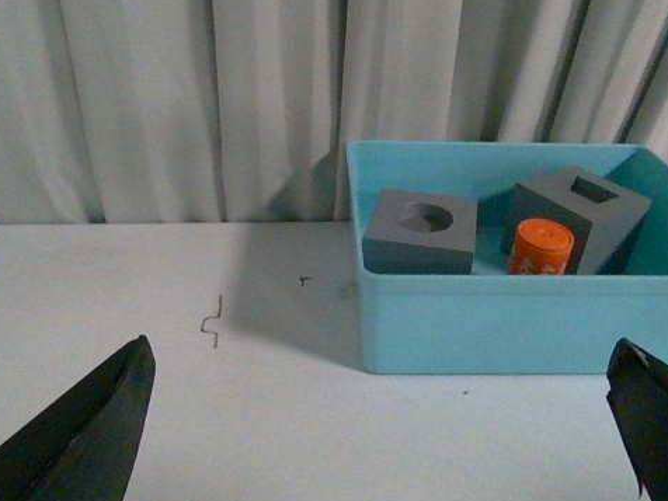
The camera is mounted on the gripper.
How far does the spot at pixel 653,233 lie from the point of view of this shot? Tell me briefly.
Estimated at 550 mm.
Quick check: how far is the spot at pixel 330,324 from the spot at pixel 66,268? Tell me briefly.
Approximately 275 mm.
Judging from the image, how far is the spot at pixel 54,486 from the spot at pixel 366,444? Tell me briefly.
Close to 346 mm.
Please report the distance between the lens and the spot at pixel 54,486. Tell me briefly.
Somewhere near 70 mm.
What's the distance from my viewpoint to the spot at pixel 177,112? Tell me briefly.
Roughly 548 mm.
